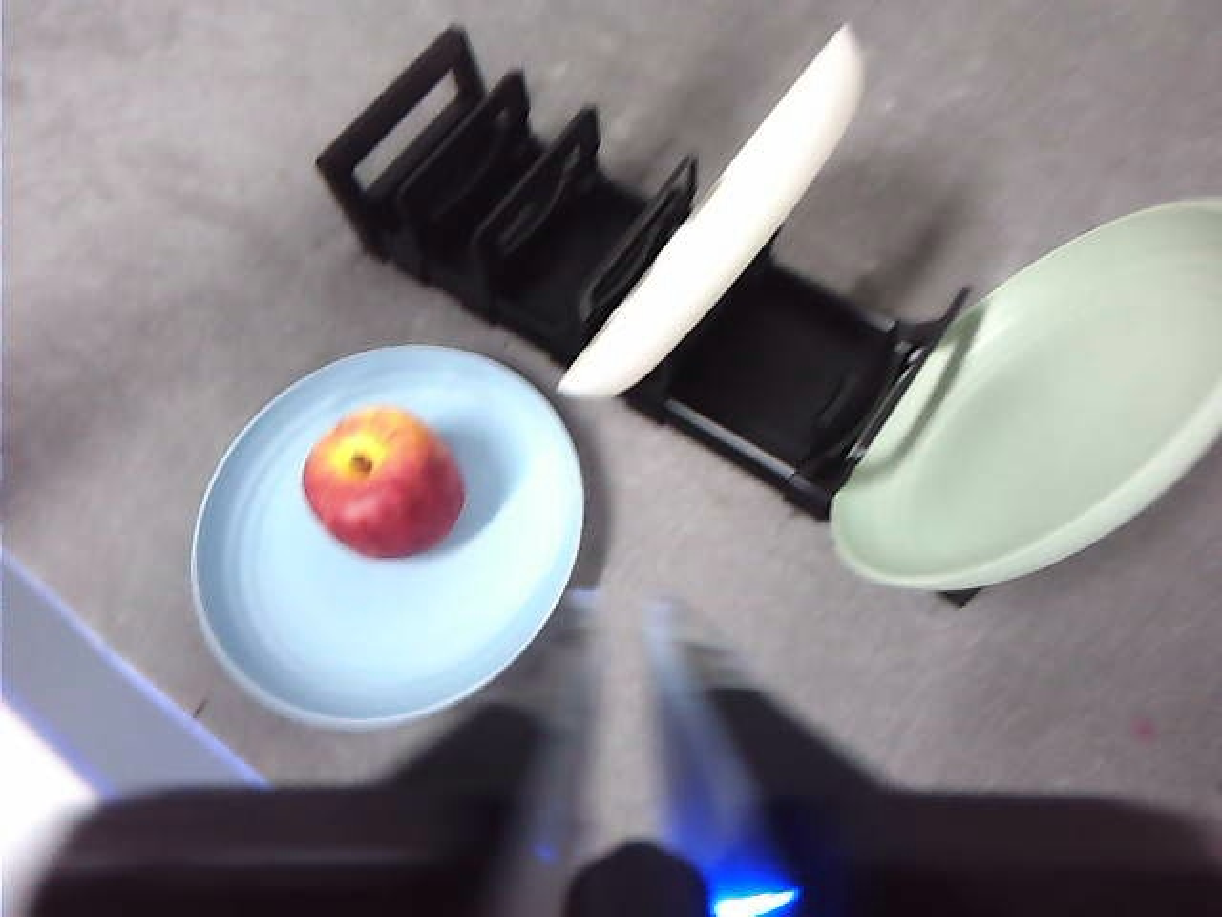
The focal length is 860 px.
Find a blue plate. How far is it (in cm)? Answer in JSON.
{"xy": [411, 612], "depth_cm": 43.3}
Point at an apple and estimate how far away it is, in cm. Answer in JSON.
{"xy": [384, 484], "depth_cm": 39.2}
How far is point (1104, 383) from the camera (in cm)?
36.0
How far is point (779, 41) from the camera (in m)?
0.575
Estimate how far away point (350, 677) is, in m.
0.420
